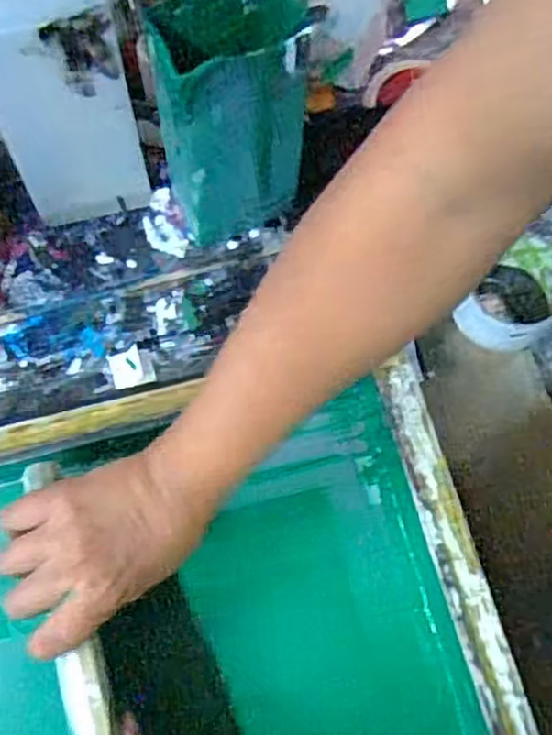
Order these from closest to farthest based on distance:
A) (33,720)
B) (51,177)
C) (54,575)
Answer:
(54,575)
(33,720)
(51,177)

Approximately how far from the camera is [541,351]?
59.6 centimetres

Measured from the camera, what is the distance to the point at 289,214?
62.7 centimetres

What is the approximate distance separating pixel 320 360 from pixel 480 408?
0.248m

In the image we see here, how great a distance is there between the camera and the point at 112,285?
23.62 inches

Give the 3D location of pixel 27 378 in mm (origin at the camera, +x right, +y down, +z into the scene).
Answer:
(-206, 11, 577)

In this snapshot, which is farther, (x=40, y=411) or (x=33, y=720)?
(x=40, y=411)

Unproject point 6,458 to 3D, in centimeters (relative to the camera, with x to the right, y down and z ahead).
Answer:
(-20.2, 6.9, 51.7)

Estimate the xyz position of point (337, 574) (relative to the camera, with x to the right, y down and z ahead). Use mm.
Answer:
(47, 160, 535)

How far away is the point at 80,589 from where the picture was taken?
0.386 meters

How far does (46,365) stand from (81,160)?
16.2cm

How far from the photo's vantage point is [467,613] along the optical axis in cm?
47.8

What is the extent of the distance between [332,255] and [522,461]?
297 mm

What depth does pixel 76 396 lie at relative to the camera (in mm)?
577

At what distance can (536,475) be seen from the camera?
1.867 ft

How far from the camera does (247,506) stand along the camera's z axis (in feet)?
1.776

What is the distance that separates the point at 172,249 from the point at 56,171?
10.9 cm

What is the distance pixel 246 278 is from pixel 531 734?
405mm

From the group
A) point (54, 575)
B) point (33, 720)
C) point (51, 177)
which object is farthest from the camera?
point (51, 177)

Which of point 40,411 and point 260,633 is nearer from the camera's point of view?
point 260,633

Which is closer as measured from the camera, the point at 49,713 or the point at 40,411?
the point at 49,713

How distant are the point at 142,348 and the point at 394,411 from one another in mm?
212

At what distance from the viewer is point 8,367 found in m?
0.581
